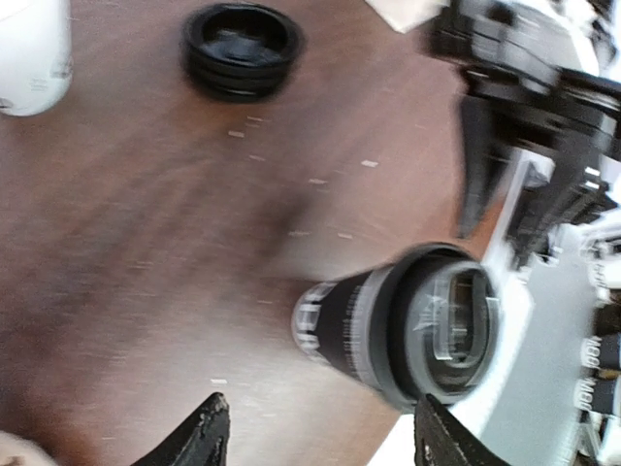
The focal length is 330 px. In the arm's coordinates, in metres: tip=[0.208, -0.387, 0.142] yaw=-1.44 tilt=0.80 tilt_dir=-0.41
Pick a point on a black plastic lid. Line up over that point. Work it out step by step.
Black plastic lid: at (243, 48)
Going straight down, the gripper lands at: (231, 361)
Offset right in the image ≈ -0.021 m (measured in the arm's xy plane; from this camera angle, the point appears right of the landing spot)
Offset up in the image ≈ 0.226 m
Image right, in the arm's axes = (cos(yaw), sin(yaw)) = (cos(-1.44), sin(-1.44)) = (0.130, -0.991)
Image up, in the arm's axes = (-sin(yaw), cos(yaw)) = (0.991, 0.130)
Move = offset right × image right + offset up × image up = -0.021 × (0.130, -0.991) + 0.226 × (0.991, 0.130) = (0.221, 0.050) m
Goal = tip + move = (0.208, -0.387) + (0.221, 0.050) = (0.429, -0.337) m
Distance to move = √(0.221² + 0.050²) = 0.227 m
Lined up already (within 0.02 m)? 0.227 ≥ 0.02, so no
